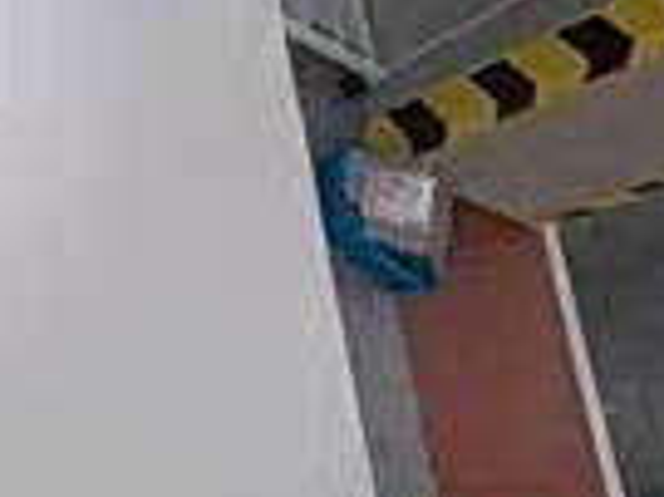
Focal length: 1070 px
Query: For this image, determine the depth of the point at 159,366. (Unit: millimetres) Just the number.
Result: 358
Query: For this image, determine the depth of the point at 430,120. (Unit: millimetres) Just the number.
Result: 2319
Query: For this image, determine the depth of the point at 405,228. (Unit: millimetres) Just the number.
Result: 2131
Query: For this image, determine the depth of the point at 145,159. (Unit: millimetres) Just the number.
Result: 387
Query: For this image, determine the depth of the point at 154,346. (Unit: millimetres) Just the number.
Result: 359
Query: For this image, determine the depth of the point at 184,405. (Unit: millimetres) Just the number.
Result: 362
